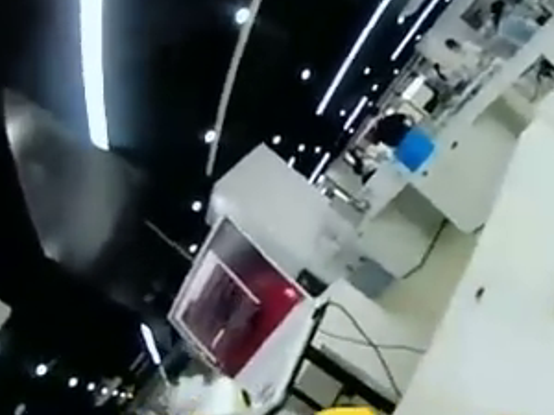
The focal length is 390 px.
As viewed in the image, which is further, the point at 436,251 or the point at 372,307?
the point at 436,251

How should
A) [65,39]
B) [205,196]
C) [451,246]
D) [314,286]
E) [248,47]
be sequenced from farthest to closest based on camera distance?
[205,196]
[314,286]
[248,47]
[451,246]
[65,39]

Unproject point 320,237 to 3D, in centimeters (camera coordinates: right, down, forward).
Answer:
(53.6, 36.3, 475.3)

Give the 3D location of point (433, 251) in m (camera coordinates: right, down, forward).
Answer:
(1.565, 0.432, 3.656)

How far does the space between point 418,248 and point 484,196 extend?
1.18 metres

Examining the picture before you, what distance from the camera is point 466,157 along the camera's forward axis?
2.59 meters

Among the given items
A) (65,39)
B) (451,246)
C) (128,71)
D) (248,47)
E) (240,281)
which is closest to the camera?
(240,281)

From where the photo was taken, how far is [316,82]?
5.18 m

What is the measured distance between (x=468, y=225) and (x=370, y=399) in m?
2.52

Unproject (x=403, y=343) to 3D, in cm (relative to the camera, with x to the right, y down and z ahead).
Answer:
(72.2, 79.1, 205.7)

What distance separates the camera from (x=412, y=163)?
3059 millimetres

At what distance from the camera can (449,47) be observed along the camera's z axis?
477.2 centimetres

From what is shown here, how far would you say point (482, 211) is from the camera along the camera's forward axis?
9.009 feet

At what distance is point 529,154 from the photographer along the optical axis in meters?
0.81

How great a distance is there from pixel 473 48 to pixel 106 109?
4.61 metres

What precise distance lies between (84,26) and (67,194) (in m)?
1.47

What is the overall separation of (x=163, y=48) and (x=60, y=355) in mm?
3656

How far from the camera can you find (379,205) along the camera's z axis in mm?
3601

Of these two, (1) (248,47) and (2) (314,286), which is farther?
(2) (314,286)

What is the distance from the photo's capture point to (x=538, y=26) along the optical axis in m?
3.05

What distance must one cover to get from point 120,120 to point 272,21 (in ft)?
5.73

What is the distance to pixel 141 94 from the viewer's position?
306.5 centimetres

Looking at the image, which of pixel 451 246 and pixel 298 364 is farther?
pixel 451 246
